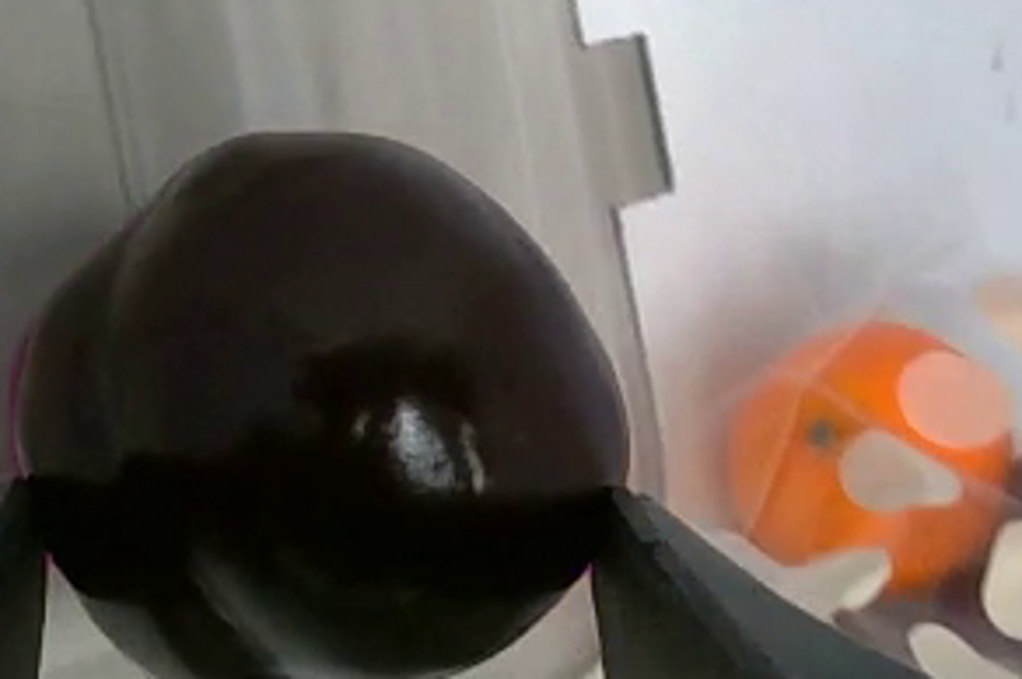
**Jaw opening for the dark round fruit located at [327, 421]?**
6.1 cm

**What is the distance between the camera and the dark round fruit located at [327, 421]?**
12.6 cm

